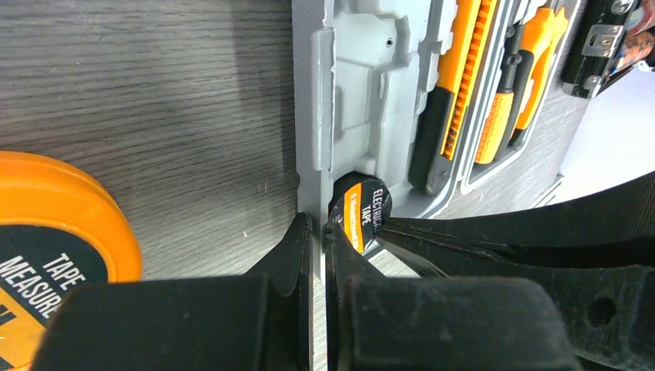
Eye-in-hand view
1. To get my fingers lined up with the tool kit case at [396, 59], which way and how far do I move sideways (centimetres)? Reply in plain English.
Taken left-right from the claw, the tool kit case at [396, 59] is located 3.3 cm to the right.
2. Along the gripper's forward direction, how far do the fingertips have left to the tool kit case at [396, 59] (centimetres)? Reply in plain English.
The fingertips would draw level with the tool kit case at [396, 59] after a forward move of 5.3 cm.
